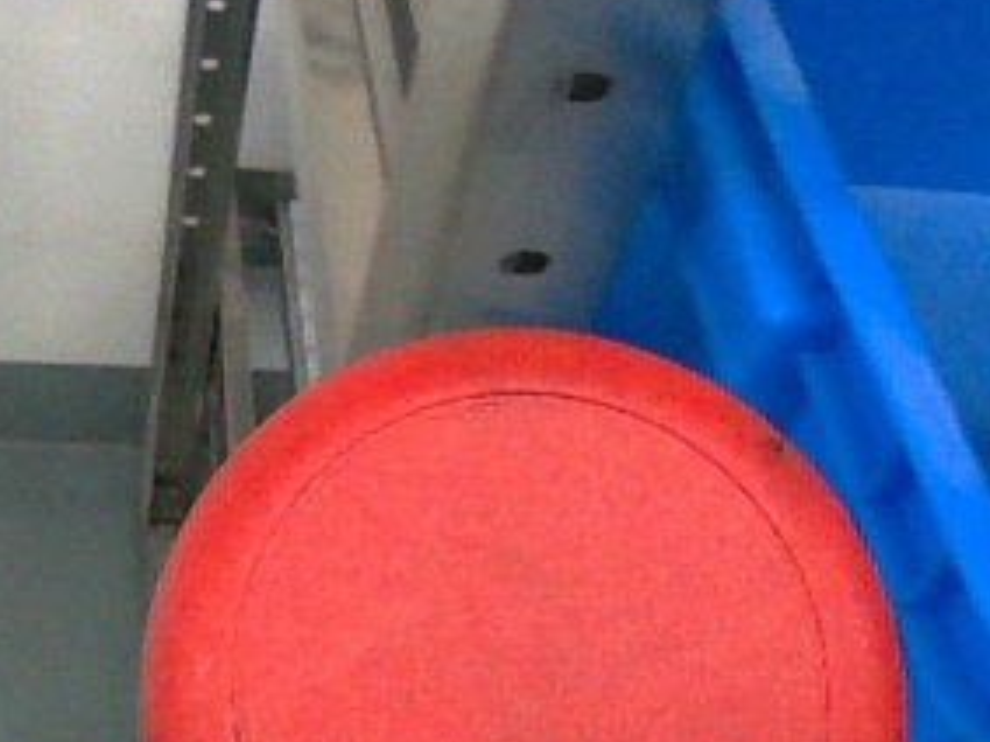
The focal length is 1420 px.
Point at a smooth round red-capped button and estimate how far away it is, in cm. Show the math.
Position in the image: (526, 687)
Edges: (145, 712), (900, 712)
Apparent size = 900 - 145 = 755 px
Real size ≈ 3.6 cm
Depth = focal length × real size / apparent size = 1420 × 3.6 / 755 = 6.8 cm
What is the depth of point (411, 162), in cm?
36.6
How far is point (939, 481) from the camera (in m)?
0.281
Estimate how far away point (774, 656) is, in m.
0.067
